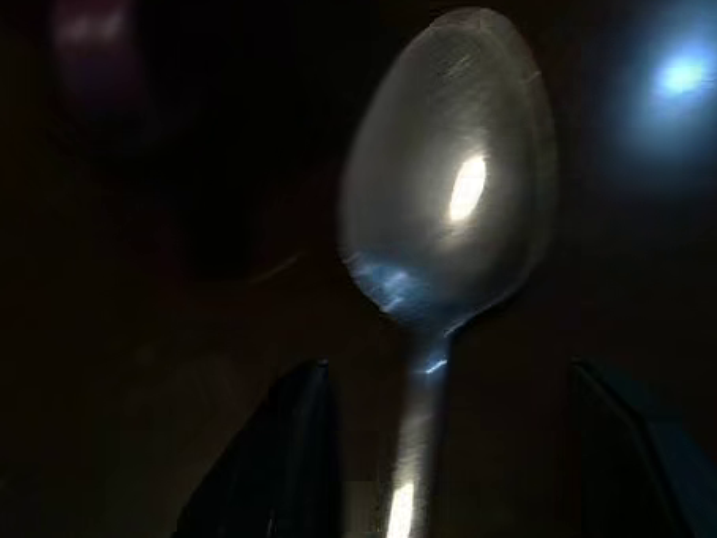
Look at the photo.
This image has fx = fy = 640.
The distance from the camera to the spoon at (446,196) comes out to 0.108 m.
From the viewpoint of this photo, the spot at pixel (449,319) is 0.109 m away.
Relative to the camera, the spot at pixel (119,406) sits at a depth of 0.112 m.
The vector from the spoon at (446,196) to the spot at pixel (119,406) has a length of 0.067 m.
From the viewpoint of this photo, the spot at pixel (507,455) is 0.102 m away.
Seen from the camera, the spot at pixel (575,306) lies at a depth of 0.114 m.
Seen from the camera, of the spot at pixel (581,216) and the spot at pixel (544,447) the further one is the spot at pixel (581,216).
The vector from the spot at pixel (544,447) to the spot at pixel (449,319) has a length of 0.026 m.
